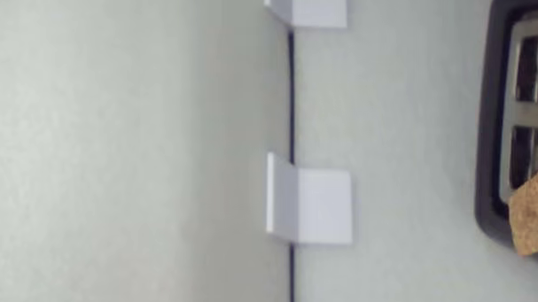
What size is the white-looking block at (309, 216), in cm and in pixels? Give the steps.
True size ≈ 7.2 cm
Endpoints: (309, 169), (309, 243)
Size in the image = 243 - 169 = 74 px
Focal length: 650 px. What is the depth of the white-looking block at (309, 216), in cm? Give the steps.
Distance = focal length × true size / size in the image = 650 × 7.2 / 74 = 63.2 cm
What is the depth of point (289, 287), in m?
0.61
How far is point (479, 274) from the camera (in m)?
0.65
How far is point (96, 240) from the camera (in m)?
0.46
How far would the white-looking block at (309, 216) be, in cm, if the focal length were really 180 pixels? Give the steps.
Distance = focal length × true size / size in the image = 180 × 7.2 / 74 = 17.5 cm
